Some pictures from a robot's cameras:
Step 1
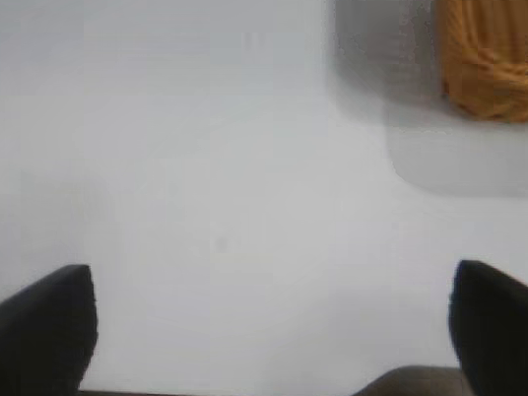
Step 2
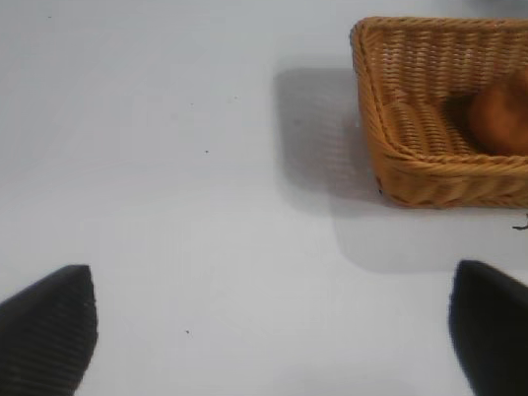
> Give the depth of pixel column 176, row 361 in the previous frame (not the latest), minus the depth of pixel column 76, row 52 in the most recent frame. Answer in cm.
-23.8
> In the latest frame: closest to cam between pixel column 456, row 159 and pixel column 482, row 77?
pixel column 456, row 159
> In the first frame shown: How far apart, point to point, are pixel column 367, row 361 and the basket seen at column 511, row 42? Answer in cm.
27.6
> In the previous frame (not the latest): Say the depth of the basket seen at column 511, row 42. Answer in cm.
40.3
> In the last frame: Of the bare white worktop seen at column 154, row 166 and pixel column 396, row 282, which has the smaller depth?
pixel column 396, row 282
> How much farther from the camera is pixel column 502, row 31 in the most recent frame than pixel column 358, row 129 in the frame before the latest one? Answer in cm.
8.0
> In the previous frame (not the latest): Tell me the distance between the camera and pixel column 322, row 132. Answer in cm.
39.3
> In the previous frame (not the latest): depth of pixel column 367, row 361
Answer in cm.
33.4
